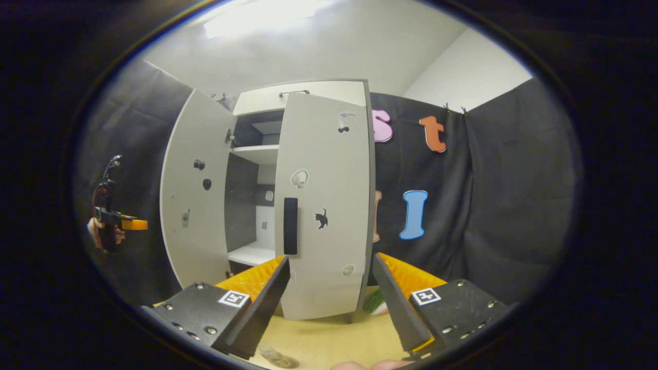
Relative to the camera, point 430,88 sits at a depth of 1.30 m.
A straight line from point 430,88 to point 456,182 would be 1.43 m long.
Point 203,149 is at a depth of 0.36 m.
